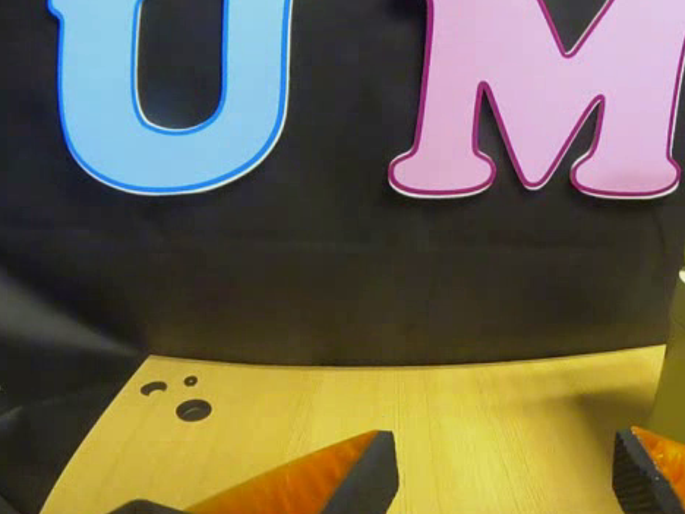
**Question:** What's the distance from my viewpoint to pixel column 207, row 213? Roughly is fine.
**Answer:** Somewhere near 0.54 metres.

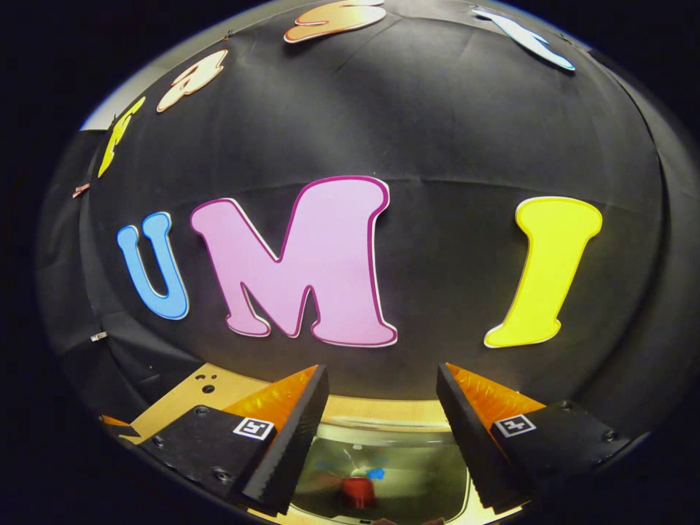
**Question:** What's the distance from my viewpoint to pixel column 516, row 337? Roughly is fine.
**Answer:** Somewhere near 0.31 metres.

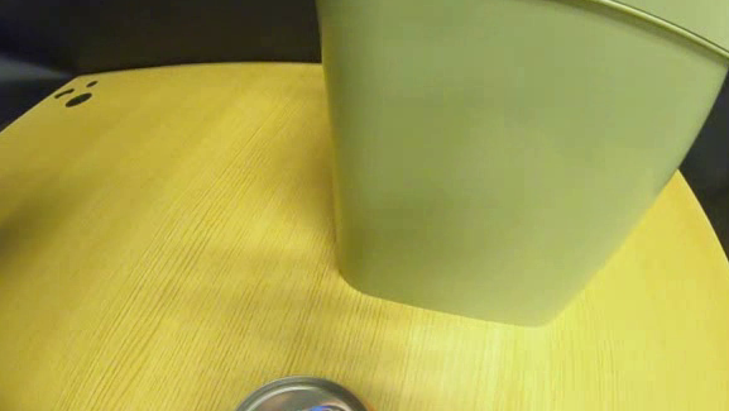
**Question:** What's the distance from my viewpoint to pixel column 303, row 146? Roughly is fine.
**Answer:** Somewhere near 0.42 metres.

